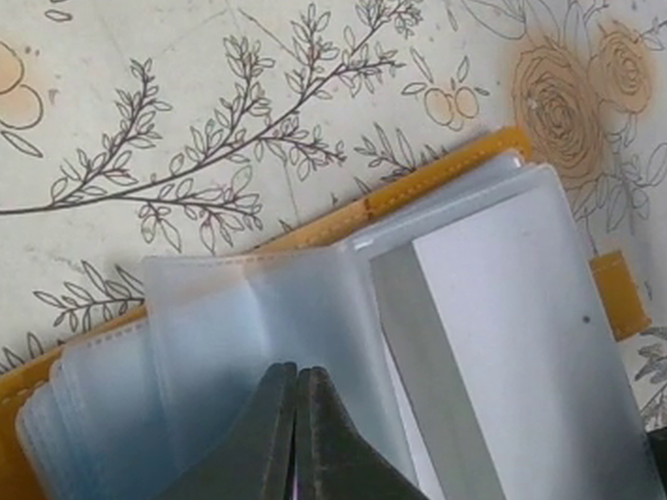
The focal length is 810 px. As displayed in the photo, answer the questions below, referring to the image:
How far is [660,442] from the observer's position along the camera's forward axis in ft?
0.606

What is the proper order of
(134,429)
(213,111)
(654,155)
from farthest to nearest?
(654,155)
(213,111)
(134,429)

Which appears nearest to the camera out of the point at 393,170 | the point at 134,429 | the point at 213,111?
the point at 134,429

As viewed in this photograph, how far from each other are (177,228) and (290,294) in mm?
24

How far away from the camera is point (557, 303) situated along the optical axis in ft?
0.621

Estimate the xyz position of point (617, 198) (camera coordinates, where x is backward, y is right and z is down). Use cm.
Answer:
(-23.9, 8.3, -1.5)

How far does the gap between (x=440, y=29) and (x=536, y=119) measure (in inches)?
1.52

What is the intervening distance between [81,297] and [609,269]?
13.8 centimetres

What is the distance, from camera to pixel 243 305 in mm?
147

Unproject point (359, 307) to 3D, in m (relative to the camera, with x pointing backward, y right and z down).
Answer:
(-0.159, 0.005, 0.011)

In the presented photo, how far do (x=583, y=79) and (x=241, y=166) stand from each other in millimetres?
125

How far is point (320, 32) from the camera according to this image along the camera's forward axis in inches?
7.09

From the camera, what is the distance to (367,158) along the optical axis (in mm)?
182

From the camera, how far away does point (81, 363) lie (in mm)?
128

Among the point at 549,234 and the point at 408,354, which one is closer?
the point at 408,354

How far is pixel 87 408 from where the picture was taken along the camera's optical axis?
126 mm

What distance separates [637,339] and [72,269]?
16.5 centimetres

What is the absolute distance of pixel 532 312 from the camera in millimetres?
184

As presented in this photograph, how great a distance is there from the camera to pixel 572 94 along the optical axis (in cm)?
23.5

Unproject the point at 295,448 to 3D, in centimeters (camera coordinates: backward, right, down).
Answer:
(-10.6, -0.5, 2.6)

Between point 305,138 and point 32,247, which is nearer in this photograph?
point 32,247

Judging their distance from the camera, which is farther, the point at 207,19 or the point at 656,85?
the point at 656,85

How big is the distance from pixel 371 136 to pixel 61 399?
92 millimetres
